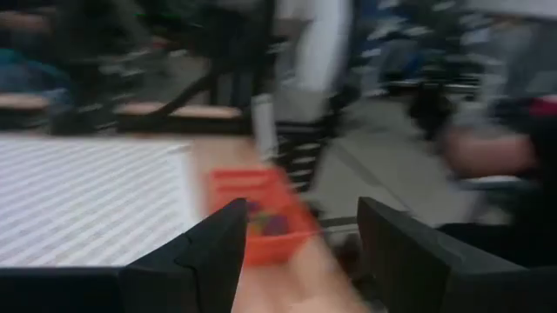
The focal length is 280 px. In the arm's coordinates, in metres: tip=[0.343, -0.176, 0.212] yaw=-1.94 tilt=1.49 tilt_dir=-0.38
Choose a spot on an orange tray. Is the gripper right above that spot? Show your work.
Orange tray: at (259, 186)
Where the gripper would land: below the image
Offset right in the image: about -0.012 m
Offset up in the image: about 0.308 m
Image right, in the arm's axes = (cos(yaw), sin(yaw)) = (cos(-1.94), sin(-1.94)) = (-0.361, -0.933)
Image up, in the arm's axes = (-sin(yaw), cos(yaw)) = (0.933, -0.361)
Move = offset right * image right + offset up * image up = -0.012 * (-0.361, -0.933) + 0.308 * (0.933, -0.361) = (0.292, -0.100) m
Goal = tip + move = (0.343, -0.176) + (0.292, -0.100) = (0.635, -0.276) m
Distance to move = sqrt(0.292^2 + (-0.100)^2) = 0.309 m
Lined up (within 0.02 m)? 0.309 >= 0.02, so no
